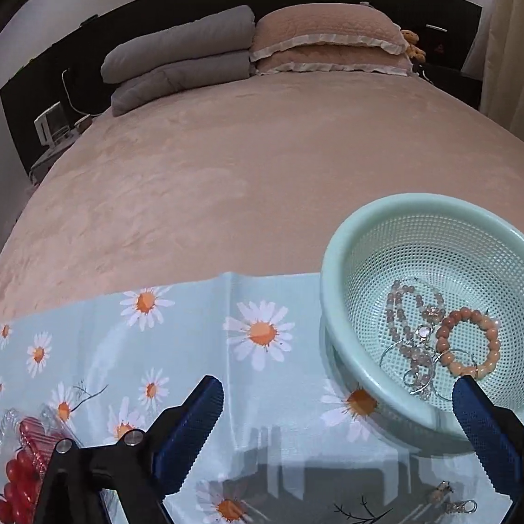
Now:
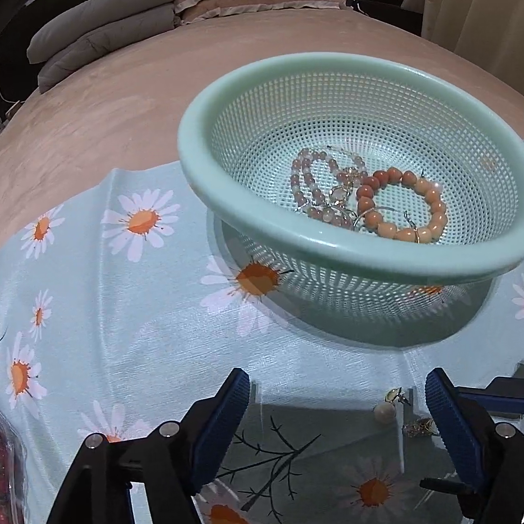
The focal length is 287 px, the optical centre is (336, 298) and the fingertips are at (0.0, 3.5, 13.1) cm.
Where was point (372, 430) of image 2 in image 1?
[425, 507]
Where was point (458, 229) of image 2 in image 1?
[507, 362]
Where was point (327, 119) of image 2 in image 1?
[415, 246]
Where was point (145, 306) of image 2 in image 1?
[271, 411]
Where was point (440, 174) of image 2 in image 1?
[498, 307]
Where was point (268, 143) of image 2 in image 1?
[369, 270]
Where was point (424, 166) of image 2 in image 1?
[488, 300]
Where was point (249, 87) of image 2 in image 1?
[371, 227]
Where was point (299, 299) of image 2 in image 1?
[390, 419]
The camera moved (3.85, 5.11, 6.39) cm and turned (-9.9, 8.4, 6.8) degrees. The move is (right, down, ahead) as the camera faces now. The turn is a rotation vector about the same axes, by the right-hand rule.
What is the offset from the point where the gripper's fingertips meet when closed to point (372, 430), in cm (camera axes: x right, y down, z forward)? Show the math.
In image 1: (425, 507)
Lens distortion: too large to triangulate
Depth ≈ 13.1 cm
Right of the camera ≈ 1.8 cm
Down from the camera ≈ 6.6 cm
From the fingertips = (right, down, depth) - fingertips = (1.8, 6.6, 13.1) - (0.0, 3.5, 13.1) = (1.8, 3.1, 0.0) cm
Between the fingers? no
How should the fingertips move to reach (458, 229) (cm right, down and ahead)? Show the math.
In image 1: (507, 362)
Lens distortion: too large to triangulate
Depth ≈ 18.7 cm
Right of the camera ≈ 8.7 cm
Down from the camera ≈ -4.9 cm
From the fingertips = (right, down, depth) - fingertips = (8.7, -4.9, 18.7) - (0.0, 3.5, 13.1) = (8.7, -8.4, 5.6) cm
Between the fingers? no
